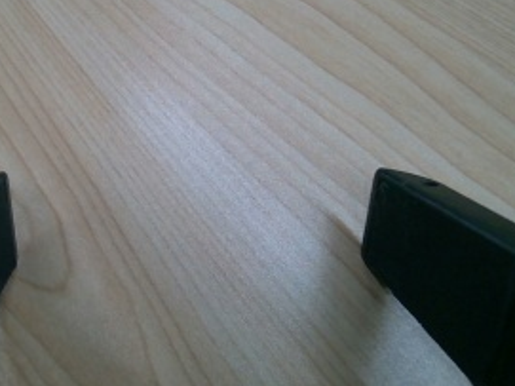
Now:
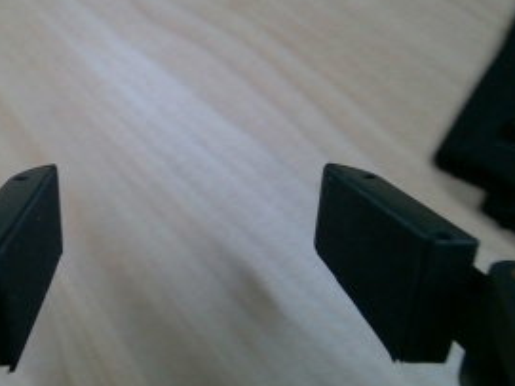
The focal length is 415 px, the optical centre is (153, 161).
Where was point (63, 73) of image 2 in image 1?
[135, 18]
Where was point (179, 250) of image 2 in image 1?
[289, 225]
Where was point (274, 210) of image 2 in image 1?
hidden
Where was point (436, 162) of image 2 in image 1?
out of view
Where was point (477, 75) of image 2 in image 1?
out of view
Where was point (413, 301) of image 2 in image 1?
on the gripper
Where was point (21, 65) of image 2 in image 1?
[86, 9]
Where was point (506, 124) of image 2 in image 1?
out of view
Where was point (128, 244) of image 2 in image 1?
[224, 215]
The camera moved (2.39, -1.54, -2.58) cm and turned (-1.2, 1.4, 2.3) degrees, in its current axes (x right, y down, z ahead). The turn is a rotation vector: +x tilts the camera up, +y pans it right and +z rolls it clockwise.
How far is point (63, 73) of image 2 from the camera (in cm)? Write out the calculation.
Same point in image 1: (135, 18)
Lens distortion: small
Corrected for the turn = (135, 18) rotated by (1.2, -1.4, -2.3) degrees = (119, 9)
Parallax in y = 9 − 73 = -64 px
Pixels from centre = 9 − 161 = -152 px
Depth = (focal length × move down − pixels from centre × move ahead) ÷ parallax = (415 × (-1.54) − (-152) × (-2.58)) ÷ (-64) = (-639.1 − 392.16) ÷ (-64) = -1031.26 ÷ (-64) = 16.1 cm
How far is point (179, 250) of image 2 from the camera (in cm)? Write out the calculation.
Same point in image 1: (289, 225)
Lens distortion: small
Corrected for the turn = (289, 225) rotated by (1.2, -1.4, -2.3) degrees = (280, 210)
Parallax in x = 280 − 179 = 101 px
Pixels from centre = 280 − 153 = 127 px
Depth = (focal length × move right − pixels from centre × move ahead) ÷ parallax = (415 × 2.39 − 127 × (-2.58)) ÷ 101 = (991.85 − (-327.66)) ÷ 101 = 1319.51 ÷ 101 = 13.1 cm
